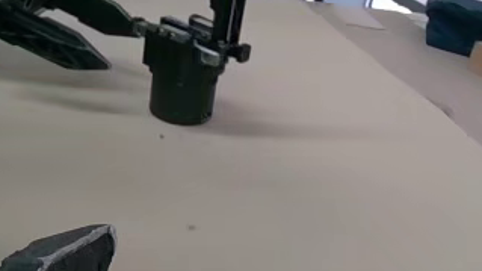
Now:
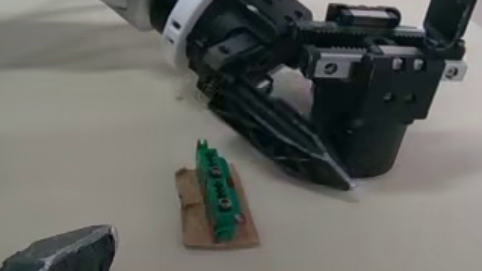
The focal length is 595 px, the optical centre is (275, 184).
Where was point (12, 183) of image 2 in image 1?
out of view
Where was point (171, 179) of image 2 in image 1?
out of view
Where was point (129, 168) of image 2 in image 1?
out of view
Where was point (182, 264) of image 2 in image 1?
out of view
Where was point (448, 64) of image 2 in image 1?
moved
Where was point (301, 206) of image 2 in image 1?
out of view
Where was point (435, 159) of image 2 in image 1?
out of view
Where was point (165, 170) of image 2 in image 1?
out of view
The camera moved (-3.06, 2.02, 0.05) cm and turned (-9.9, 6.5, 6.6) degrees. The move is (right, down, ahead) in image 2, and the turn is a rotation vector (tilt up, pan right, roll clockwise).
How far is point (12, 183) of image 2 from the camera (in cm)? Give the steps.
Match in image 1: out of view, so can't triangulate
Depth by eye ≈ 24.0 cm
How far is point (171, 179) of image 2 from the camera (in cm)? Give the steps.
Match in image 1: out of view, so can't triangulate
Depth by eye ≈ 25.8 cm
